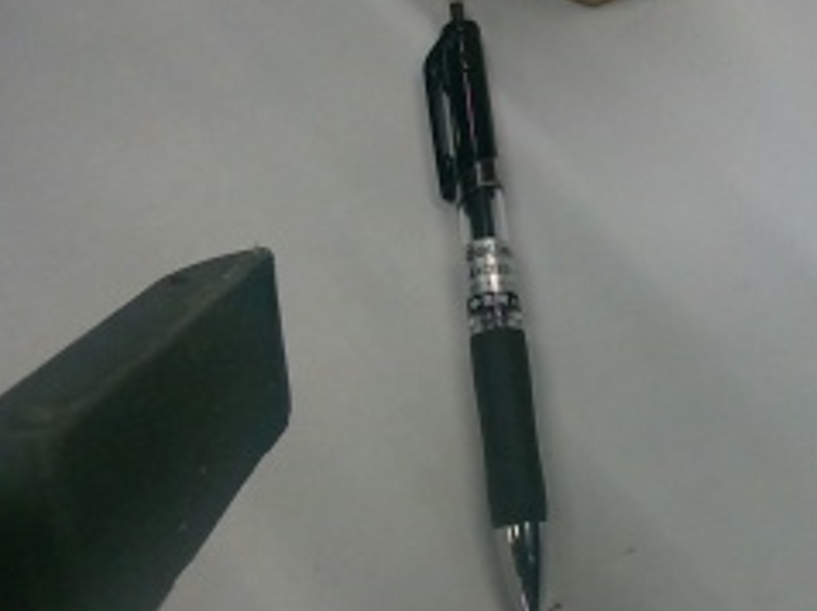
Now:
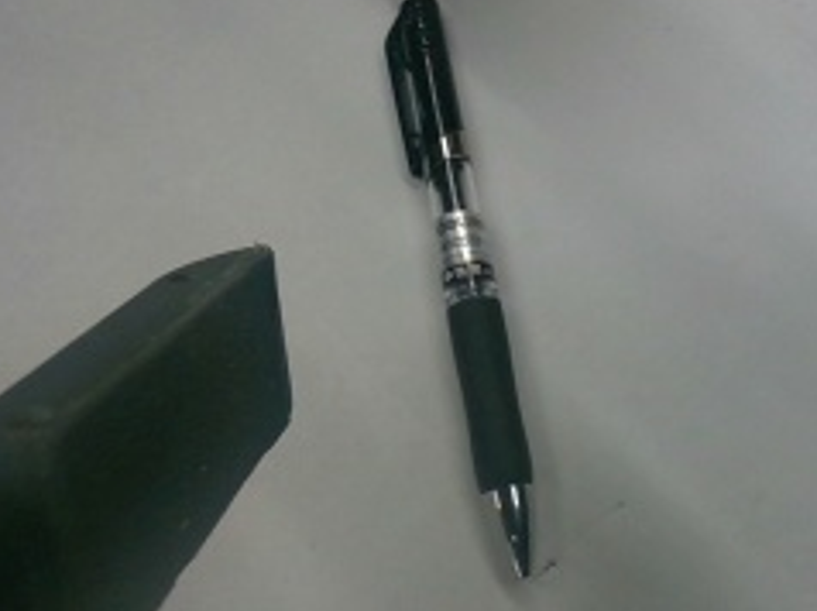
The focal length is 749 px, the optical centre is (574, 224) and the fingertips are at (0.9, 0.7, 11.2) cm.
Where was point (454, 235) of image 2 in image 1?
[483, 262]
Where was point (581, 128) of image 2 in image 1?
[614, 165]
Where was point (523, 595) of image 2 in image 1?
out of view
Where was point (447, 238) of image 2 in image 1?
[476, 265]
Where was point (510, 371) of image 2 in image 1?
[531, 406]
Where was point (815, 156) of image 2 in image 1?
out of view
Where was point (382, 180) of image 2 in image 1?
[411, 200]
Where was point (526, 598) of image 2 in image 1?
out of view
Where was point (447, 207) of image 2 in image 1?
[477, 234]
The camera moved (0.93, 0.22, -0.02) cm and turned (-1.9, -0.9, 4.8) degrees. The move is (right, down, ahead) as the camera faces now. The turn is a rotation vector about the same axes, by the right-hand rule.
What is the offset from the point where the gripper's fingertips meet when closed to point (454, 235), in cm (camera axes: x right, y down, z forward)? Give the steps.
Match in image 1: (483, 262)
Lens distortion: small
Without the rotation = (483, 262) rotated by (1.9, 0.9, -4.8) degrees = (497, 244)
Shift in x = 497 - 454 = 43 px
Pixels from centre = 497 - 574 = -77 px
Depth = (focal length * move right - pixels from centre * move ahead) / shift = (749 * 0.93 - (-77) * (-0.02)) / 43 = (696.57 - 1.54) / 43 = 695.03 / 43 = 16.2 cm
Right of the camera = (x - centre x) * depth / focal length = (454 - 574) * 16.2 / 749 = -2.6 cm
Down from the camera = (y - centre y) * depth / focal length = (235 - 224) * 16.2 / 749 = 0.2 cm
From the fingertips = (right, down, depth) - fingertips = (-2.6, 0.2, 16.2) - (0.9, 0.7, 11.2) = (-3.5, -0.5, 5.0) cm
Between the fingers? no
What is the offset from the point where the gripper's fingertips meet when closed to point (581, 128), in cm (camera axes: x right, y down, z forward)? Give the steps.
Match in image 1: (614, 165)
Lens distortion: small
Without the rotation = (614, 165) rotated by (1.9, 0.9, -4.8) degrees = (620, 136)
Shift in x = 620 - 581 = 39 px
Pixels from centre = 620 - 574 = 46 px
Depth = (focal length * move right - pixels from centre * move ahead) / shift = (749 * 0.93 - 46 * (-0.02)) / 39 = (696.57 - (-0.92)) / 39 = 697.49 / 39 = 17.9 cm
Right of the camera = (x - centre x) * depth / focal length = (581 - 574) * 17.9 / 749 = 0.2 cm
Down from the camera = (y - centre y) * depth / focal length = (128 - 224) * 17.9 / 749 = -2.3 cm
From the fingertips = (right, down, depth) - fingertips = (0.2, -2.3, 17.9) - (0.9, 0.7, 11.2) = (-0.7, -3.0, 6.7) cm
Between the fingers? no
